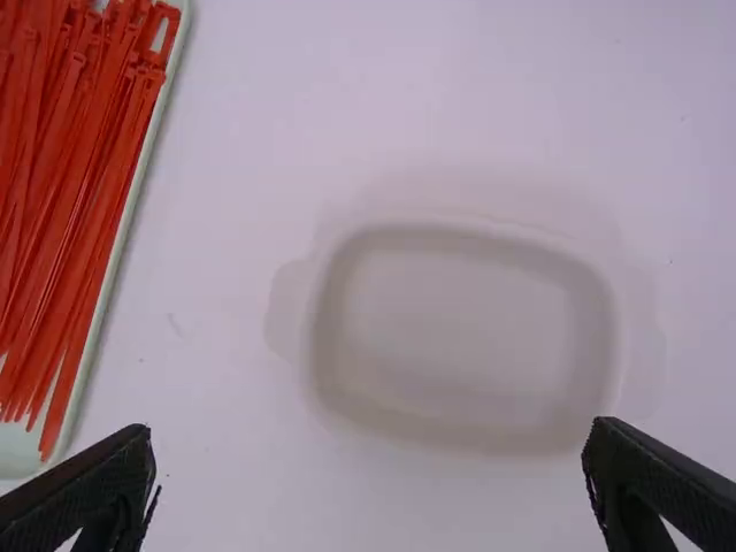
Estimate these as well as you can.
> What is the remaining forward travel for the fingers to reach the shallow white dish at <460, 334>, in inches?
7.6 inches.
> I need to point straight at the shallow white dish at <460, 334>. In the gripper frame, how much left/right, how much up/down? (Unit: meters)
0.061 meters to the right, 0.095 meters down.
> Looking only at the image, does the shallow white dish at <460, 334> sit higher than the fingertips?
Yes.
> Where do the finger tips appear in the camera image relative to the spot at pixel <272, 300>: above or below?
Below.
